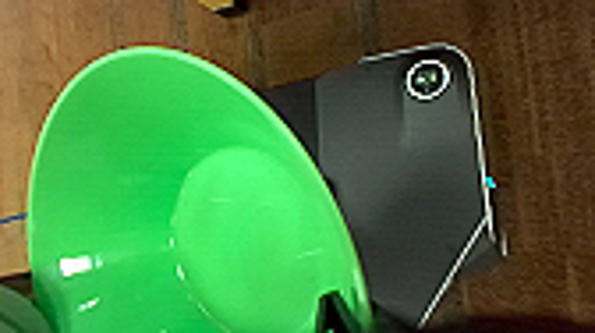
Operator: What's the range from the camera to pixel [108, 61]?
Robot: 14.1 cm
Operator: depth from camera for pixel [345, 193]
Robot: 48.9 cm
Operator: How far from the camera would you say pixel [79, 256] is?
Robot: 18.0 cm
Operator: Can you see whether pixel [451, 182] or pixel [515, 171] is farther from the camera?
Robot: Pixel [515, 171]
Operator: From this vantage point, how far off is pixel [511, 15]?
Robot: 62.2 cm
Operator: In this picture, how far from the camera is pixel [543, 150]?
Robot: 60.5 cm
